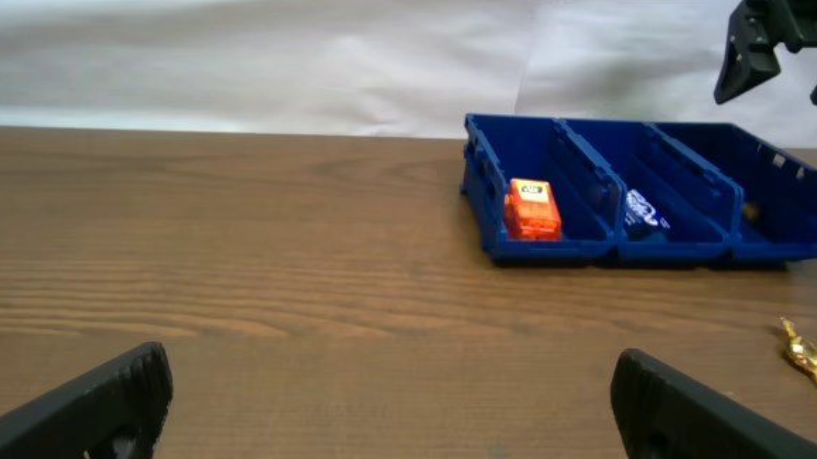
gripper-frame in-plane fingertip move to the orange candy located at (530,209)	109 mm right, 105 mm down
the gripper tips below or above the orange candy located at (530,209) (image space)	below
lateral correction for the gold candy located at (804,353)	281 mm right
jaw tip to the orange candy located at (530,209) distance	325 mm
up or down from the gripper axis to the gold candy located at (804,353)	down
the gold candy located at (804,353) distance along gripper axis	183 mm
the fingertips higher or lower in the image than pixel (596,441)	higher
